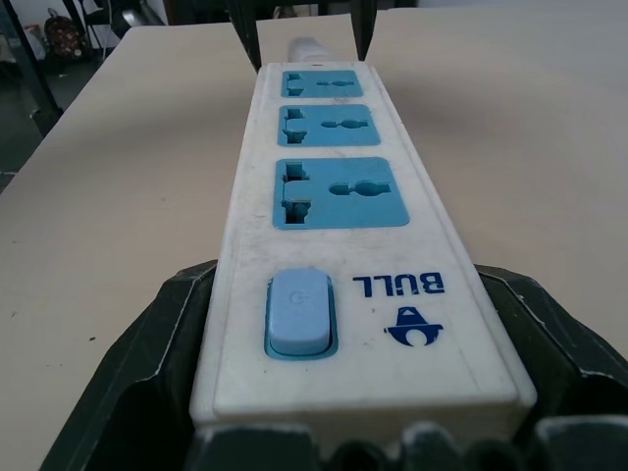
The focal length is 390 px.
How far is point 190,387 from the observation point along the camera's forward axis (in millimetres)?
64

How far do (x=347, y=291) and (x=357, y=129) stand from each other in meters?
0.075

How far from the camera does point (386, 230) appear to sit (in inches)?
3.41

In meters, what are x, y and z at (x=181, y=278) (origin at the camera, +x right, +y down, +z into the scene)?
(-0.025, 0.009, 0.076)

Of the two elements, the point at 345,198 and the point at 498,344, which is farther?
the point at 345,198

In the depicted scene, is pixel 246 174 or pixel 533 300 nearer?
pixel 533 300

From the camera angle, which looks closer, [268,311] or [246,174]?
[268,311]

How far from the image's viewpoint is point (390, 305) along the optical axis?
71 mm

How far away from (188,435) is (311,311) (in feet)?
0.090

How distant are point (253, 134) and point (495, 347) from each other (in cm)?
9.5

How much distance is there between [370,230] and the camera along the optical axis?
0.285 feet

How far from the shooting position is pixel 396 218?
90 mm

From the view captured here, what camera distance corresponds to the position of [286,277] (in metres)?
0.072

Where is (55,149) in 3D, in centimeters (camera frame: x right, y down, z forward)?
(-17.1, -5.8, 25.8)

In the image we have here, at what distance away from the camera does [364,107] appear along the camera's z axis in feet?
0.475

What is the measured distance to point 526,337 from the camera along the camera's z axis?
0.216 ft

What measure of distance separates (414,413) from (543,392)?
0.070 ft
